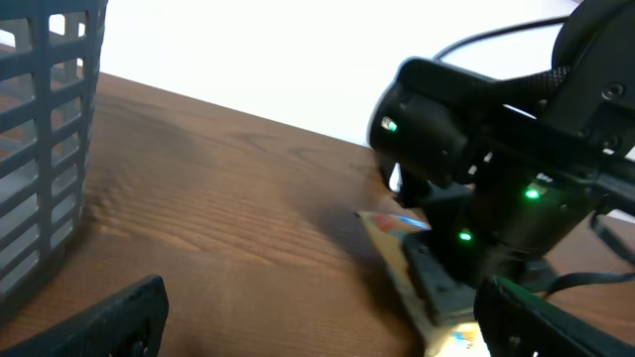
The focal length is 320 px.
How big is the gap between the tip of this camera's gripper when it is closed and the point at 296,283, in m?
0.220

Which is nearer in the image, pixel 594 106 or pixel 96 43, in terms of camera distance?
pixel 594 106

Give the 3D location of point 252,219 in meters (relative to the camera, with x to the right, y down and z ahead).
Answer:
(-0.074, 0.045, 0.354)

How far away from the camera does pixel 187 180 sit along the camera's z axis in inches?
14.57

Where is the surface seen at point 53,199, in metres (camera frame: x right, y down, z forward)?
(-0.156, 0.012, 0.186)

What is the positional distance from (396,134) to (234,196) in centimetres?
24.1

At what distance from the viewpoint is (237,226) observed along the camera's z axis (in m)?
0.338

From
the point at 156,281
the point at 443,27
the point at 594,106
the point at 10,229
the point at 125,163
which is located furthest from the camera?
the point at 443,27

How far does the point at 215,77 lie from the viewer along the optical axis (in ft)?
1.767

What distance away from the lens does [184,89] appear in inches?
21.43

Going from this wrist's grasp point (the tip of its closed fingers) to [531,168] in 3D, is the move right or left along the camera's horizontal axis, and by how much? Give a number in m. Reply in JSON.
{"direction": "right", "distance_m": 0.105}

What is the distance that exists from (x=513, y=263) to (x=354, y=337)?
5.96 inches

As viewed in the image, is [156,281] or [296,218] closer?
[156,281]

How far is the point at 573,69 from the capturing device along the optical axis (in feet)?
0.446

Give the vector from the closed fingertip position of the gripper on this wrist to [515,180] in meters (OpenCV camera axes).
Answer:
(0.101, -0.033, 0.069)

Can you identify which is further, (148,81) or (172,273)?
(148,81)

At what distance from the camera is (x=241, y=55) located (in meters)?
0.523

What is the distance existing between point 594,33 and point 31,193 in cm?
27.2

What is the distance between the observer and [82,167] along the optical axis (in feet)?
0.680

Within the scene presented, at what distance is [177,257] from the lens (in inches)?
11.12

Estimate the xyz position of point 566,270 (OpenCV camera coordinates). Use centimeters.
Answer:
(38.2, 14.1, 49.3)

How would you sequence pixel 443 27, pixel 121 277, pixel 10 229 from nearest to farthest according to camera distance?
pixel 10 229 < pixel 121 277 < pixel 443 27

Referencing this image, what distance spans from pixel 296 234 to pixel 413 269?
0.158 metres

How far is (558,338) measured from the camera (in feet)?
0.205

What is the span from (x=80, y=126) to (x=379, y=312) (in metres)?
0.282

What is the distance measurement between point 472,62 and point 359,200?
0.332 meters

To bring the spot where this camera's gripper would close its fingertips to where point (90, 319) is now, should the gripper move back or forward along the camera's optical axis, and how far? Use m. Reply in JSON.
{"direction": "back", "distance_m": 0.028}
